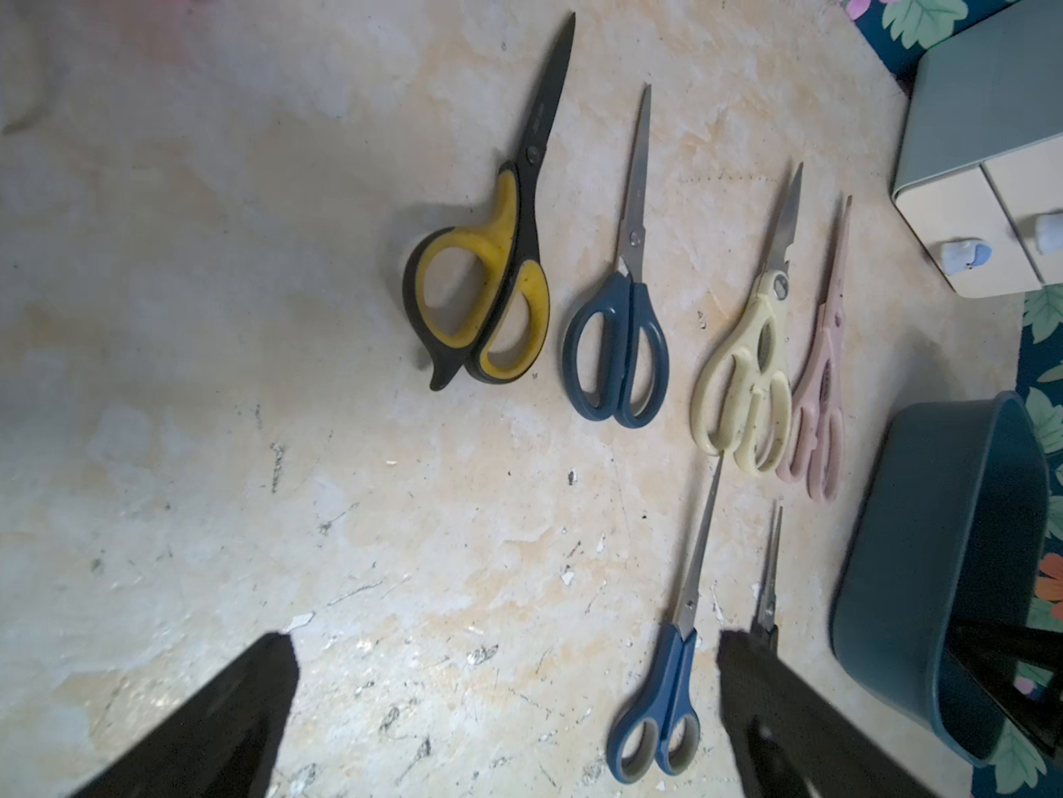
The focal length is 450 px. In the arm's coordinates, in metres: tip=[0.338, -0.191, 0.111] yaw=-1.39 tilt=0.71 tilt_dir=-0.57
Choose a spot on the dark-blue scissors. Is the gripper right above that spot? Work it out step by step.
Dark-blue scissors: at (661, 710)
Where the gripper would land: (393, 542)
Gap right in the image ≈ 0.144 m
Gap up in the image ≈ -0.102 m
Image right, in the arm's axes = (cos(yaw), sin(yaw)) = (cos(-1.39), sin(-1.39)) = (0.180, -0.984)
Image up, in the arm's axes = (-sin(yaw), cos(yaw)) = (0.984, 0.180)
Move = gap right × image right + gap up × image up = 0.144 × (0.180, -0.984) + (-0.102) × (0.984, 0.180) = (-0.074, -0.160) m
New position = tip + move = (0.338, -0.191) + (-0.074, -0.160) = (0.264, -0.351) m
Length of the move = √((-0.074)² + (-0.160)²) = 0.176 m
Lined up (within 0.02 m)? 0.176 ≥ 0.02, so no
